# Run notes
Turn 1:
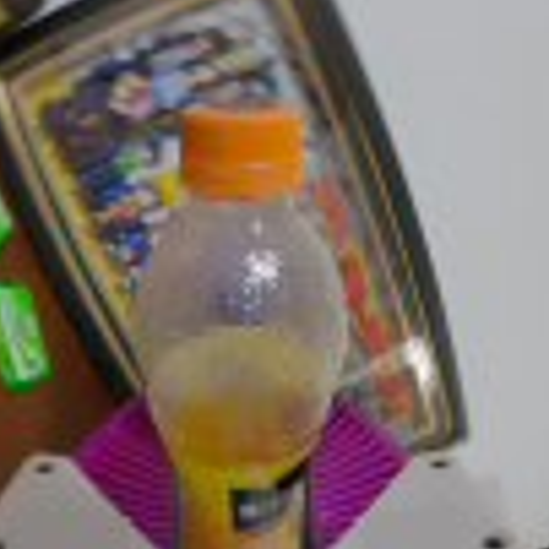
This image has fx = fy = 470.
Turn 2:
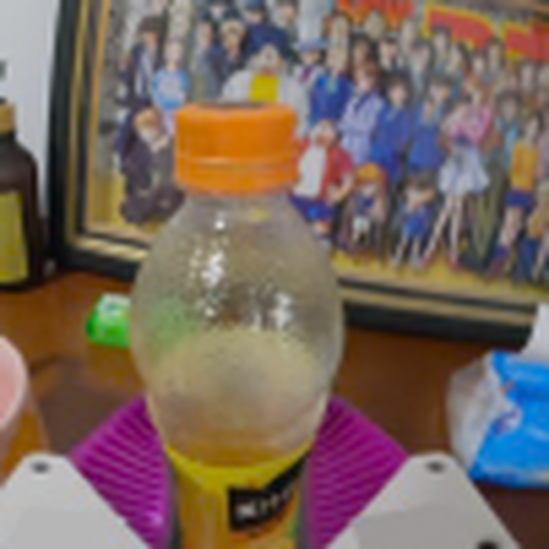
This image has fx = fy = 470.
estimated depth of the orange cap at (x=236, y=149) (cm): 8.3
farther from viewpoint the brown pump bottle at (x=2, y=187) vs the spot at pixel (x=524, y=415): brown pump bottle at (x=2, y=187)
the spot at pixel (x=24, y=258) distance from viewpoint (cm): 39.2
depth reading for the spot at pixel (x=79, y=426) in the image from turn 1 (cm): 40.2
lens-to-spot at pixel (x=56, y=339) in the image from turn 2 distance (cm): 36.7
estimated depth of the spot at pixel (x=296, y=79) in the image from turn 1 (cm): 41.6
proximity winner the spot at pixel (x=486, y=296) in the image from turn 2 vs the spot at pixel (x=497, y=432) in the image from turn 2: spot at pixel (x=497, y=432) in the image from turn 2
